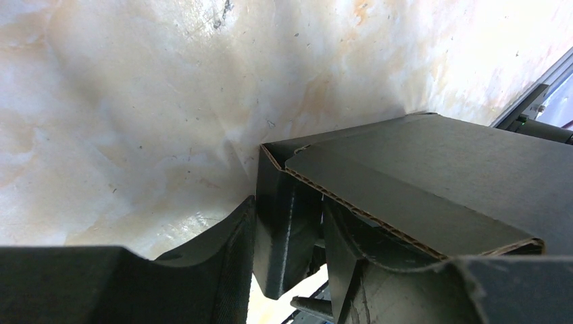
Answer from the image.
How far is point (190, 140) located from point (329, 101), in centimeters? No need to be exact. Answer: The distance is about 8 centimeters.
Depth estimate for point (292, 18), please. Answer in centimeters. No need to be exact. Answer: I'd estimate 12 centimeters.
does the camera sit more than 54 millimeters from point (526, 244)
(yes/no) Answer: yes
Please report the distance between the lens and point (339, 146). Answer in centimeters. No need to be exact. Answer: About 14 centimeters.
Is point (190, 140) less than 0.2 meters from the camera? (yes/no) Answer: yes
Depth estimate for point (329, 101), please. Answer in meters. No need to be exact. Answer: Maybe 0.16 meters.
